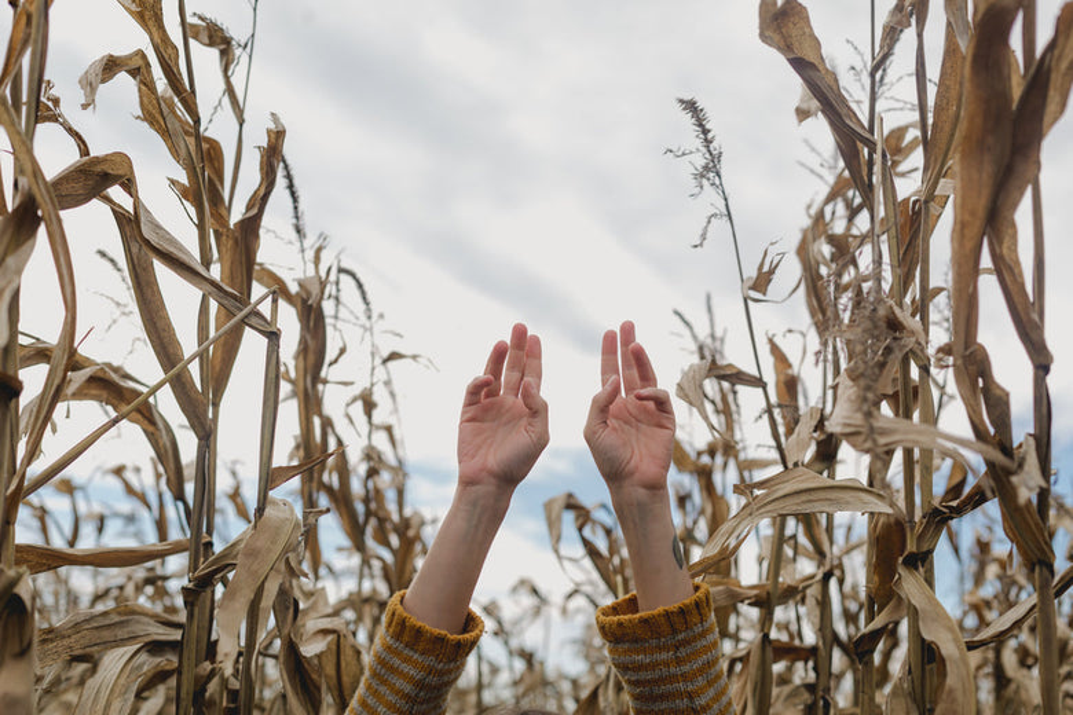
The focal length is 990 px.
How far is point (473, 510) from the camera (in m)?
1.25
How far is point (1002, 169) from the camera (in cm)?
85.7
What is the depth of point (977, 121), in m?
0.85
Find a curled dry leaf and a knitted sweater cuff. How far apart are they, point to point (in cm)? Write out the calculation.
Curled dry leaf: pixel (242, 256), depth ≈ 117.9 cm
Knitted sweater cuff: pixel (652, 620), depth ≈ 119.1 cm
Gap across the image ≈ 65.4 cm
Depth gap = 119.1 − 117.9 = 1.2 cm
Total distance = √(gap across the image² + depth gap²) = √(65.4² + 1.2²) = 65.4 cm
